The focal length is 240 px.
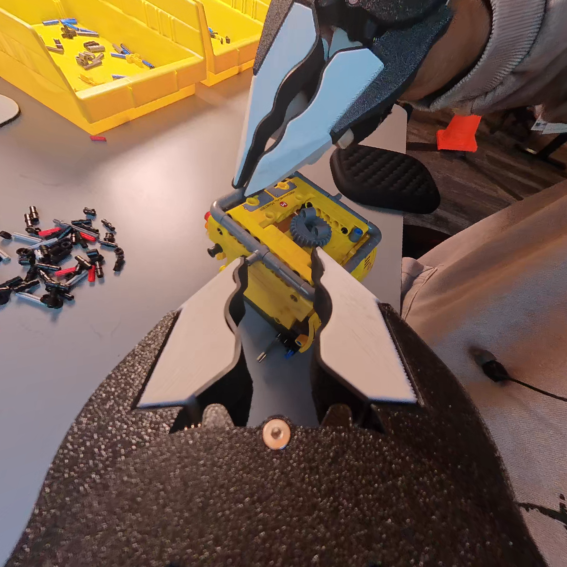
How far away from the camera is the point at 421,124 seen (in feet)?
7.249

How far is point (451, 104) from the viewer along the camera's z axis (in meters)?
0.205

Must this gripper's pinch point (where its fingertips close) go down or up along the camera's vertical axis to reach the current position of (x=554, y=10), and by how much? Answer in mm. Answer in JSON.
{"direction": "up", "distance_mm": 165}

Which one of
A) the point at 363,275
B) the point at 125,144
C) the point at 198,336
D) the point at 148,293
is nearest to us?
the point at 198,336

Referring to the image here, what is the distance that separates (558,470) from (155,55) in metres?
0.644

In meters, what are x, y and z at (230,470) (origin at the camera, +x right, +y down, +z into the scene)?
(-0.010, 0.037, 0.047)

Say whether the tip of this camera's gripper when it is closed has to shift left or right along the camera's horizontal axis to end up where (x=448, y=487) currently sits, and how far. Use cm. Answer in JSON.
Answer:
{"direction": "right", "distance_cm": 3.1}

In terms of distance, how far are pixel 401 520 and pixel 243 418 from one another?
0.175m

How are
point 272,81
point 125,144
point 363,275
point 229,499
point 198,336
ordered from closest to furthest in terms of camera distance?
point 229,499, point 198,336, point 272,81, point 363,275, point 125,144

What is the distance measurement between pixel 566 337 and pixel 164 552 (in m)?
0.222

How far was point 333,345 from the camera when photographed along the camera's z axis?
7.8 cm

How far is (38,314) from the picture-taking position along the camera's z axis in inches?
7.72

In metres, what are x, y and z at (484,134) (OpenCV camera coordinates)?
(2.003, -1.483, 2.368)

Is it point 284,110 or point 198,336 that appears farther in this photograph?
point 284,110

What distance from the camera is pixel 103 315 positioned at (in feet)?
0.678

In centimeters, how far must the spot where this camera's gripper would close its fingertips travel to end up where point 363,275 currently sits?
6.6

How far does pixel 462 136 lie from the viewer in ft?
6.302

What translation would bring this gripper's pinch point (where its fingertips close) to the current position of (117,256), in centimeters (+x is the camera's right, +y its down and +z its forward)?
(-16.1, -1.2, 7.8)

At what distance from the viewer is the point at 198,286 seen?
23.9cm

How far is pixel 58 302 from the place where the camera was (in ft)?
0.655

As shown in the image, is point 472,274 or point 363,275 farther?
point 472,274

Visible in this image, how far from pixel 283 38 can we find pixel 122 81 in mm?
259

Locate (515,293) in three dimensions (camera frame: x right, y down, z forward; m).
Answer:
(0.174, 0.007, 0.178)

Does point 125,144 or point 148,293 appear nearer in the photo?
point 148,293

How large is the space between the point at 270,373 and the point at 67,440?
17.1 centimetres

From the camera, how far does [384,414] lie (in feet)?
0.198

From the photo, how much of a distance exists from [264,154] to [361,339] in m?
0.124
